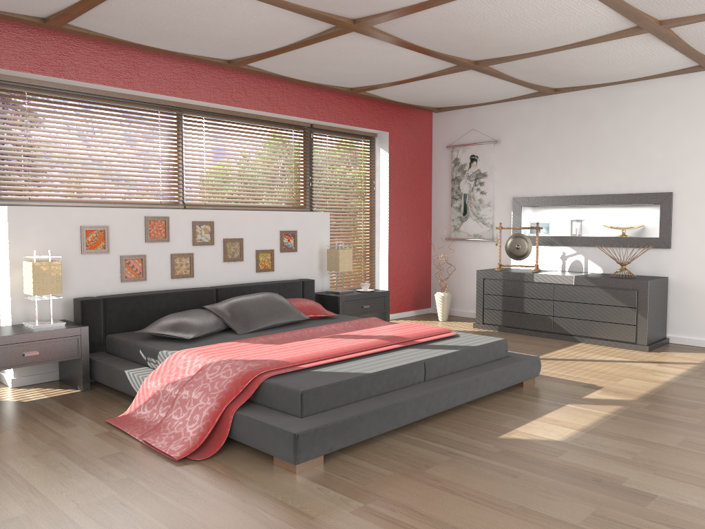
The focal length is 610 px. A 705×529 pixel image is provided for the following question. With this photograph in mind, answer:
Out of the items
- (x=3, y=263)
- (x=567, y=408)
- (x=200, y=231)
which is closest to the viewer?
(x=567, y=408)

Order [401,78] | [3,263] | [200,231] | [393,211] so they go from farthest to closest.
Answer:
[393,211], [401,78], [200,231], [3,263]

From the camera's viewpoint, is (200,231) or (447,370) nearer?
(447,370)

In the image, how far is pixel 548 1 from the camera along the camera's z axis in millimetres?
3497

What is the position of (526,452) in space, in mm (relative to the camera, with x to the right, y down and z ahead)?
(824, 893, 2894)

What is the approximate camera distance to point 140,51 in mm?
4681

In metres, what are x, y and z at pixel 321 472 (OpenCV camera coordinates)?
(-0.13, 0.91, 2.66)

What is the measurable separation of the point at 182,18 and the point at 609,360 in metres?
3.99

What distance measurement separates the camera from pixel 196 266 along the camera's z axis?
16.4 ft

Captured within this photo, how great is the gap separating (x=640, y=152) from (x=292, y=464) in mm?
4638

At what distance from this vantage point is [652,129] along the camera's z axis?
5.61m

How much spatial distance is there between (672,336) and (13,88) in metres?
5.75

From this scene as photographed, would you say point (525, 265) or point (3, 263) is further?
point (525, 265)

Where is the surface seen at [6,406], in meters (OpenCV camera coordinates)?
(-2.06, 0.84, 3.63)

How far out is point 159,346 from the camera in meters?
3.88

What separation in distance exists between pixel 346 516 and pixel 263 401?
908 mm

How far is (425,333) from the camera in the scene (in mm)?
4098

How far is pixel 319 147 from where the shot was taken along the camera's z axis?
636cm

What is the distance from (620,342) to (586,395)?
5.56 ft

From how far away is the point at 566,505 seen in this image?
235 centimetres

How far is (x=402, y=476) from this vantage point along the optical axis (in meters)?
2.63

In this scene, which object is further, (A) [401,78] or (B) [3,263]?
(A) [401,78]

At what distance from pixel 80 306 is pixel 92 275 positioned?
0.30 m
